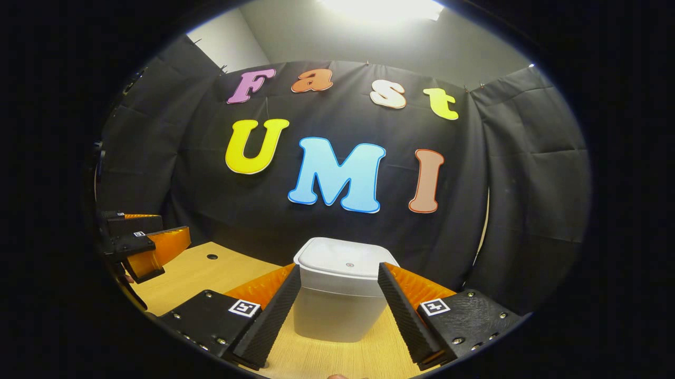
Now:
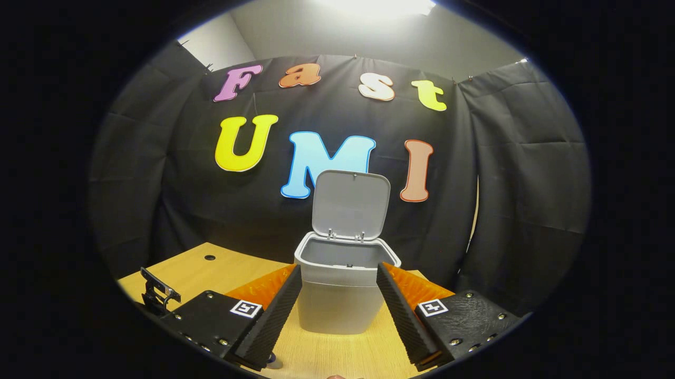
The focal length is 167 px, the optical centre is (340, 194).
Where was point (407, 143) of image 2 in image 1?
[417, 152]
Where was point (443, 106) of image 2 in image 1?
[454, 115]
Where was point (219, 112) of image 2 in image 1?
[232, 114]
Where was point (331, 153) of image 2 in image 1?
[340, 160]
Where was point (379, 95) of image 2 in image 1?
[391, 103]
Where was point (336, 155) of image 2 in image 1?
[345, 162]
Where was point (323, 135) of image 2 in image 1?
[333, 142]
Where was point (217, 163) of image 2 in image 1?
[227, 165]
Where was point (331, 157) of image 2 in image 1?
[340, 164]
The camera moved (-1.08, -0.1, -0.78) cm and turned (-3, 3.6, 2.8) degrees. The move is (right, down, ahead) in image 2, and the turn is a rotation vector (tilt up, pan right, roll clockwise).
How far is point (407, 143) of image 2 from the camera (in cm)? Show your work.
In image 1: (417, 152)
Lens distortion: too large to triangulate
Depth ≈ 64.5 cm
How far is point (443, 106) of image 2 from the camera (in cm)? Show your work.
In image 1: (454, 115)
Lens distortion: too large to triangulate
Depth ≈ 66.1 cm
